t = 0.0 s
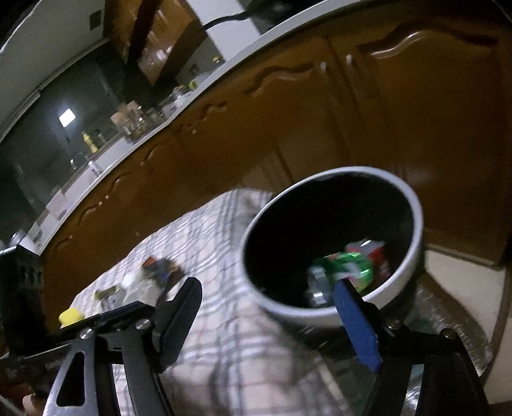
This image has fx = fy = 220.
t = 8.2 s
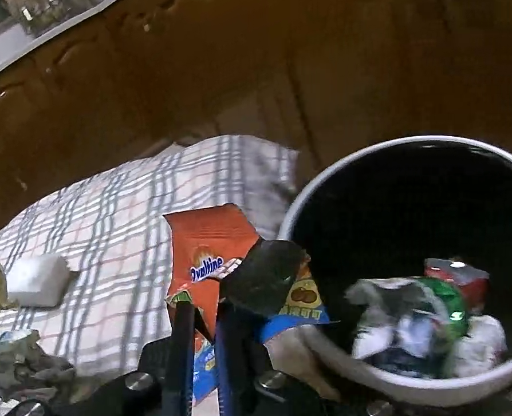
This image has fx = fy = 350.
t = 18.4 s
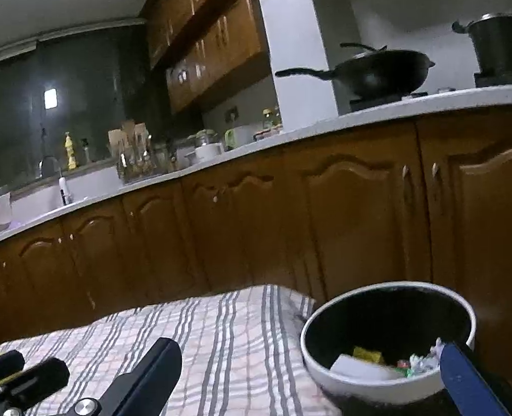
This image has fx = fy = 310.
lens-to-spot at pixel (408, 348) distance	376 mm
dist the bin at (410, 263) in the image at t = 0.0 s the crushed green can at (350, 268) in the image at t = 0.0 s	142 mm
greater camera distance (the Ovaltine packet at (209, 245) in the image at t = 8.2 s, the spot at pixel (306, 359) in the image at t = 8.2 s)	the spot at pixel (306, 359) in the image at t = 8.2 s
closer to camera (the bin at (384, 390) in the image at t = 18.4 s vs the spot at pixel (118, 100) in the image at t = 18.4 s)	the bin at (384, 390) in the image at t = 18.4 s
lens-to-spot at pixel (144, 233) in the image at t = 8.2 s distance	330 mm
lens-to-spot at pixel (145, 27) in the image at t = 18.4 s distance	2202 mm
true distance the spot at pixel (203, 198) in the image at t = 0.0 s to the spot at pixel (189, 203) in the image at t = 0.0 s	131 mm
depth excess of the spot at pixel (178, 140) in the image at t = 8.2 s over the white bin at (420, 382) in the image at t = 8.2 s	1443 mm
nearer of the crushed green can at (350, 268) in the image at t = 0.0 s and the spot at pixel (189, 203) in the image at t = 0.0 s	the crushed green can at (350, 268) in the image at t = 0.0 s
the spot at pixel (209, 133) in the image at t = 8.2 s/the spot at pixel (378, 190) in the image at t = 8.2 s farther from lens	the spot at pixel (209, 133) in the image at t = 8.2 s
